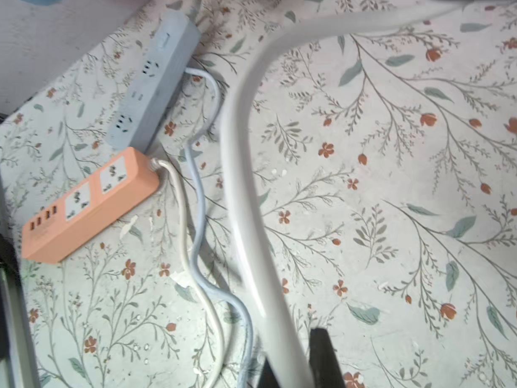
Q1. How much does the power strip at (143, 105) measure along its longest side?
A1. 16.9 cm.

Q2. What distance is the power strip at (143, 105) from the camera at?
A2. 34.1 cm.

